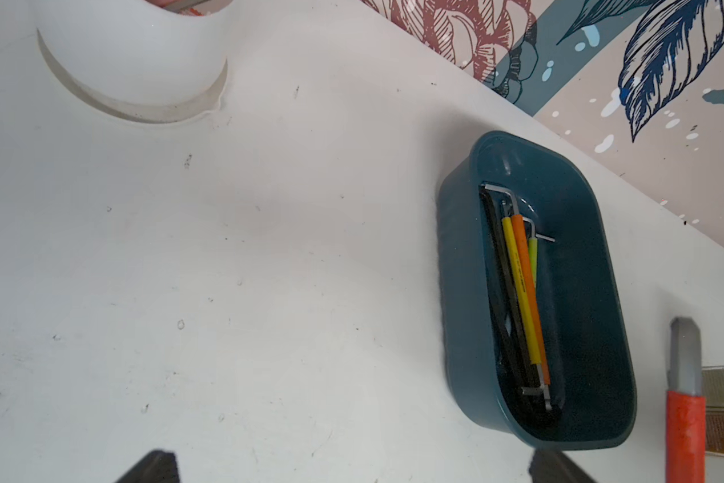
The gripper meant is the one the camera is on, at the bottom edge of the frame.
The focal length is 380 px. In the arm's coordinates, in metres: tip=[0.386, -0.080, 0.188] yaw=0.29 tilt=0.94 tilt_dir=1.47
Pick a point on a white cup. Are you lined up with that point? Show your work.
White cup: at (135, 48)
Going straight down, the gripper lands at: (228, 431)
Error right in the picture: about -0.083 m
Error up in the picture: about 0.177 m
Picture right, in the arm's axes = (cos(yaw), sin(yaw)) = (cos(0.29), sin(0.29)) = (0.958, 0.286)
Picture up, in the arm's axes = (-sin(yaw), cos(yaw)) = (-0.286, 0.958)
Move = error right * picture right + error up * picture up = -0.083 * (0.958, 0.286) + 0.177 * (-0.286, 0.958) = (-0.130, 0.146) m
New position = tip + move = (0.386, -0.080) + (-0.130, 0.146) = (0.256, 0.066) m
Length of the move = sqrt((-0.130)^2 + 0.146^2) = 0.195 m
Lined up (within 0.02 m)? 0.195 >= 0.02, so no
